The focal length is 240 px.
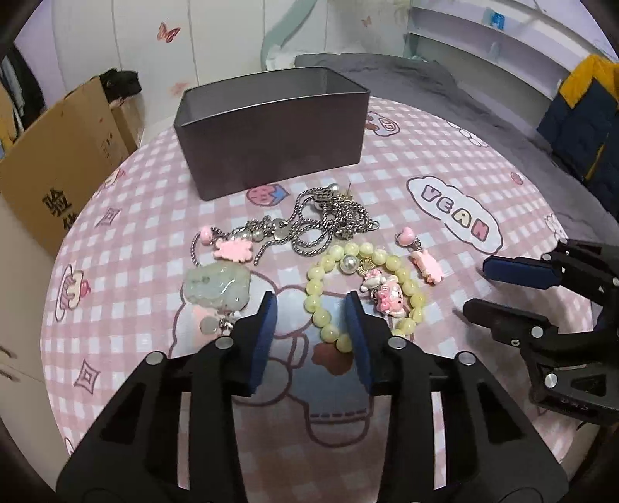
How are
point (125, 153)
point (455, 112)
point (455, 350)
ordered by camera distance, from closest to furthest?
point (455, 350) < point (125, 153) < point (455, 112)

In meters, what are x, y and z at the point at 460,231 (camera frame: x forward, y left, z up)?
(0.157, -0.114, 0.006)

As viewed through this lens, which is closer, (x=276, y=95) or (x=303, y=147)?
(x=303, y=147)

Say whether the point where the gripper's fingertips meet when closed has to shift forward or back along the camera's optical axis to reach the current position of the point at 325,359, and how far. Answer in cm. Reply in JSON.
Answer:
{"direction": "back", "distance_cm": 2.3}

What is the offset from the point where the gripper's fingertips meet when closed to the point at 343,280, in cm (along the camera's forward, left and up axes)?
(0.3, -1.9, 1.1)

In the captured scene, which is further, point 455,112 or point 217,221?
point 455,112

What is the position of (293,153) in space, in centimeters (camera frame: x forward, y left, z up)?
(17.0, 1.3, 6.3)

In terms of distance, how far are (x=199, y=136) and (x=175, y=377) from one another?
133mm

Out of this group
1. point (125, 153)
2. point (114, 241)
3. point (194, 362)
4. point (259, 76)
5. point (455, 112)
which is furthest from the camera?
point (455, 112)

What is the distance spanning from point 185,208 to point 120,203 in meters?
0.09

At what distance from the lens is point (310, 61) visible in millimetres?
954

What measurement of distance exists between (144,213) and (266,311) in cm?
14.5

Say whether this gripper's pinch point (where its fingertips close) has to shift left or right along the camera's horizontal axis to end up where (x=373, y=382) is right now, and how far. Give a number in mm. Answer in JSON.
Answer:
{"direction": "right", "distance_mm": 20}

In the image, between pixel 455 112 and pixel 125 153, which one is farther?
pixel 455 112

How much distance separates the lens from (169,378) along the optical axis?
0.196ft

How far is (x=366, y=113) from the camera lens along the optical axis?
163 millimetres

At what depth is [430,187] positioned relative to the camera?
186 millimetres

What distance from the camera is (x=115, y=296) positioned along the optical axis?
0.12 meters

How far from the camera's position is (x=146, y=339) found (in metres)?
0.11

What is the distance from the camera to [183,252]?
0.470 feet

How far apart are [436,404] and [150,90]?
1.47m

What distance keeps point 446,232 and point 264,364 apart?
5.85 inches

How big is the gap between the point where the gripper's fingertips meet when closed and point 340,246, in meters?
0.04

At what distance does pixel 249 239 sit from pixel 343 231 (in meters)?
0.06

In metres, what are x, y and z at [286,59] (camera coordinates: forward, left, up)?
(1.031, 0.130, 0.976)

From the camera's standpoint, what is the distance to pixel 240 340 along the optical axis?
0.265ft

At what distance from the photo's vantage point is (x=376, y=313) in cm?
12.1
